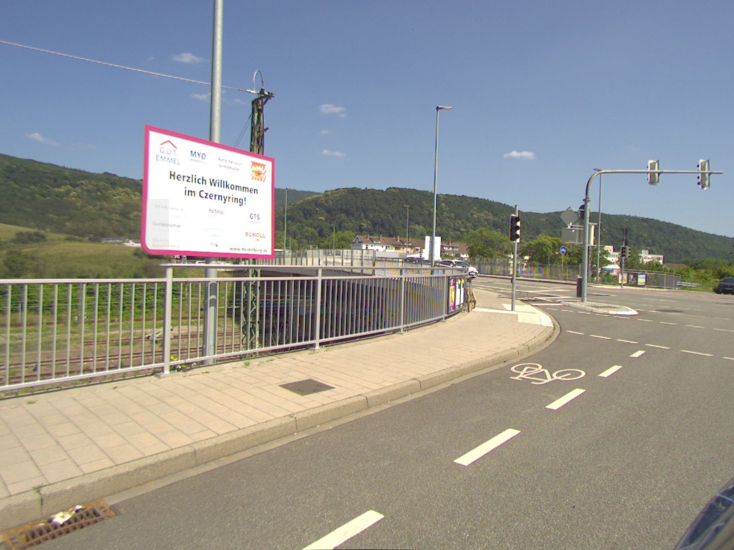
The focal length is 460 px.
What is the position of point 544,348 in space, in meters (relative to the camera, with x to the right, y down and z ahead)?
(3.32, 1.32, 8.54)

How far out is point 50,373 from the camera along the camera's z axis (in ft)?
108

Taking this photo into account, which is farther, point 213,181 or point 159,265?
point 213,181

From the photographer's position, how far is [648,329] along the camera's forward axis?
11.2m

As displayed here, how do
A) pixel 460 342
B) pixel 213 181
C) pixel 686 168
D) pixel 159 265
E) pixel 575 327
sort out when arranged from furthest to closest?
pixel 686 168 → pixel 575 327 → pixel 460 342 → pixel 213 181 → pixel 159 265

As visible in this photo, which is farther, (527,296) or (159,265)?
(527,296)

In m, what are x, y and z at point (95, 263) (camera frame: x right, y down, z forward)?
(-2.94, -0.12, 4.91)

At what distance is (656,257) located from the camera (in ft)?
153

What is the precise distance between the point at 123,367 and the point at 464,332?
34396 mm

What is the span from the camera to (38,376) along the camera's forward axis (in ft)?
106

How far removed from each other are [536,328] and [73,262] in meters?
8.92

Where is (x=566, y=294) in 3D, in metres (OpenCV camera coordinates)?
(9.81, 0.95, 22.43)

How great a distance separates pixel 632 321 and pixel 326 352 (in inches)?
1364

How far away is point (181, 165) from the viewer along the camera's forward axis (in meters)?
5.81

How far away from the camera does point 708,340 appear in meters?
9.61

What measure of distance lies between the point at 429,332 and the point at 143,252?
5.71 m

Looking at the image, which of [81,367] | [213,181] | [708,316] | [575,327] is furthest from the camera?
[81,367]

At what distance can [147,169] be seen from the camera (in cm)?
546

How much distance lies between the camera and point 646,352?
26.8ft

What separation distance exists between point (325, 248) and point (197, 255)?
114 ft

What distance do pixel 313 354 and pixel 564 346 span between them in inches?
1441

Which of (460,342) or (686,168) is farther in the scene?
(686,168)

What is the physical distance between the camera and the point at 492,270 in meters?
49.3
